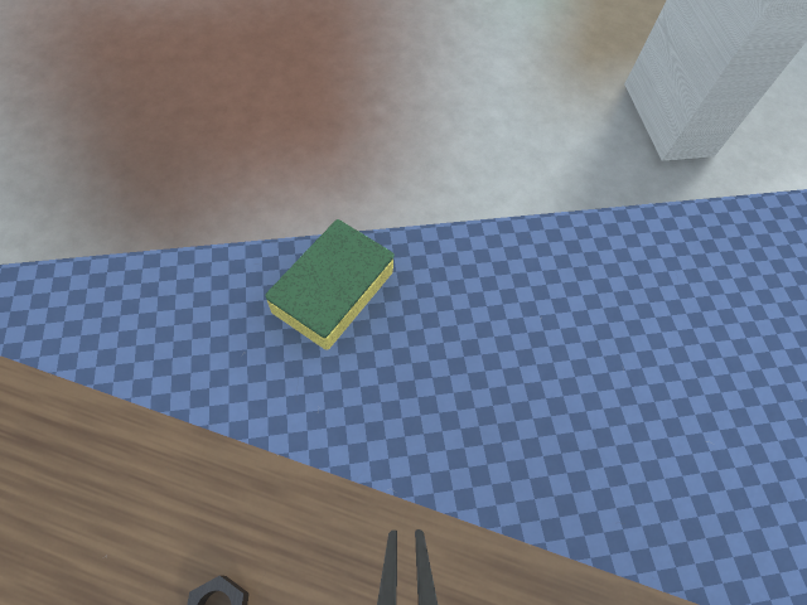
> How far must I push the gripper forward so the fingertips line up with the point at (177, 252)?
Approximately 30.9 centimeters.
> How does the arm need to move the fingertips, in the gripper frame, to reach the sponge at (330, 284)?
It needs 5.5 centimeters to the left, 5.1 centimeters up and 26.6 centimeters forward.
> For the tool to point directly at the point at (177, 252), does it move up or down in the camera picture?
Move up in the image.
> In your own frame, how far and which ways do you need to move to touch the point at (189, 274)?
17.5 centimeters to the left, 5.7 centimeters up and 29.8 centimeters forward, relative to the hand.
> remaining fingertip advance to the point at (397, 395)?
Around 24.9 centimeters forward.
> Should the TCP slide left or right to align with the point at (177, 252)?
From what I can see, left.
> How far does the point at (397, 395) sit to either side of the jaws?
Roughly 0.4 centimeters to the left for the point at (397, 395).
